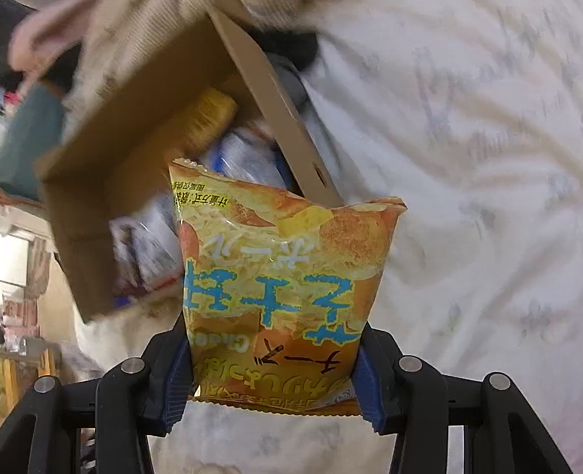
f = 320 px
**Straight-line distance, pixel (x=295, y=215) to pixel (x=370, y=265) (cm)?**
2.6 centimetres

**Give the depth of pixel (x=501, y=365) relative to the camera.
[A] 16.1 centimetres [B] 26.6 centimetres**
[A]

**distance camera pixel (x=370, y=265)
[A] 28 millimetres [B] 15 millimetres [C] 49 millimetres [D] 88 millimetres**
[D]

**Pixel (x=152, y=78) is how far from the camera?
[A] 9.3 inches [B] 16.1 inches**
[A]

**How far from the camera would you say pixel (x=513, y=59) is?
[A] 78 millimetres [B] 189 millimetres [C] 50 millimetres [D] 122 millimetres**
[B]

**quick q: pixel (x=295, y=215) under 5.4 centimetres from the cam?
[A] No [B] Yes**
[A]

